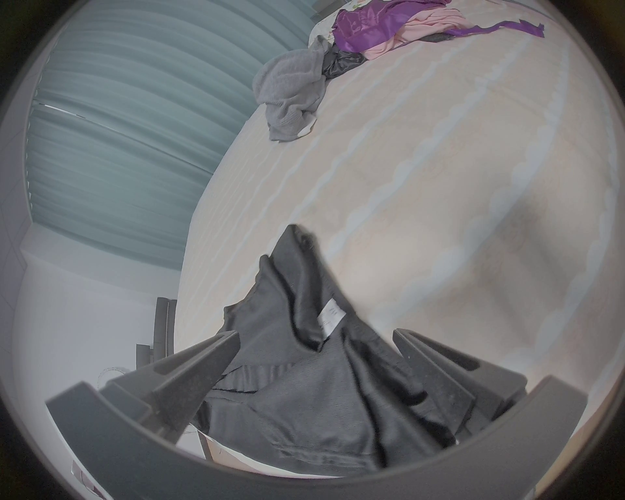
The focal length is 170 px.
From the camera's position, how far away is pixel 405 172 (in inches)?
4.87

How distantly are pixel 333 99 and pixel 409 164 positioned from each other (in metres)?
0.23

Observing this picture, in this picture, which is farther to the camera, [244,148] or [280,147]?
[244,148]

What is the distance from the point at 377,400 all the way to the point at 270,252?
0.652 ft

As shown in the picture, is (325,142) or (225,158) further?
(225,158)

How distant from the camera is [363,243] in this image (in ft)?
0.45

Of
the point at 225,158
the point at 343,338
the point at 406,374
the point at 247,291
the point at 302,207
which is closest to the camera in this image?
the point at 406,374

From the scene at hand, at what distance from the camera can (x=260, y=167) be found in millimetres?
349

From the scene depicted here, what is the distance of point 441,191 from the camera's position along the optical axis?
0.330 ft

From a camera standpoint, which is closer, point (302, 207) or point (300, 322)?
point (300, 322)

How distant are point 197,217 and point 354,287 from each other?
3.852 ft

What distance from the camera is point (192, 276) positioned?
586 millimetres

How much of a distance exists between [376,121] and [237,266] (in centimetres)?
30.4

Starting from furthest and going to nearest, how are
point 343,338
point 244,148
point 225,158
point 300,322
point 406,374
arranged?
point 225,158
point 244,148
point 300,322
point 343,338
point 406,374

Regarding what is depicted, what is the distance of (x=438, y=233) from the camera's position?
0.10 m

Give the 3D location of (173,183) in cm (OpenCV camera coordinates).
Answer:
(-127.7, -61.7, 121.9)

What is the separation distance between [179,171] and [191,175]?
0.11 metres

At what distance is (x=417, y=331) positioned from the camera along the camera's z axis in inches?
3.60

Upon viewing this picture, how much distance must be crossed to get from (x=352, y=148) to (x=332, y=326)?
0.18 meters

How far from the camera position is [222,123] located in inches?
40.42

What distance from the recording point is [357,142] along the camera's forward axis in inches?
6.63

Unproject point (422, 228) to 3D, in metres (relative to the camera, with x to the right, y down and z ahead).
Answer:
(0.078, -0.015, 0.106)

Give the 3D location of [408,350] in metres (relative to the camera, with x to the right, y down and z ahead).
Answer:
(0.049, 0.050, 0.070)
